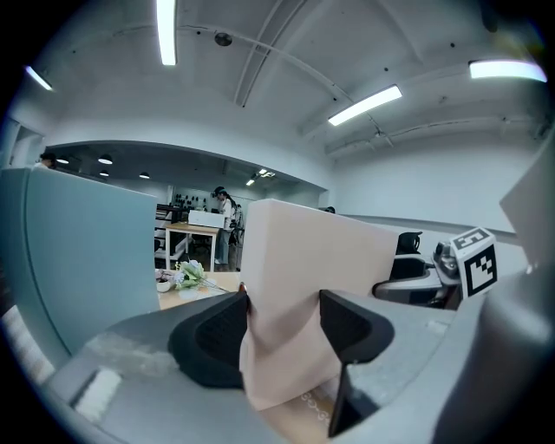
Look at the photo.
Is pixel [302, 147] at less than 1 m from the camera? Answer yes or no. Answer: No.
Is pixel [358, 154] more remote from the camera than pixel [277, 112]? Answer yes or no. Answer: Yes.
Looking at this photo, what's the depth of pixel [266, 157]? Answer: ~2.55 m.
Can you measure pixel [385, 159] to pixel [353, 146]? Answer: ~0.78 m.
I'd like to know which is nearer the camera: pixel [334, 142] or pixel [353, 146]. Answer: Pixel [353, 146].
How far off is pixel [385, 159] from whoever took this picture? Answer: ~2.15 m.
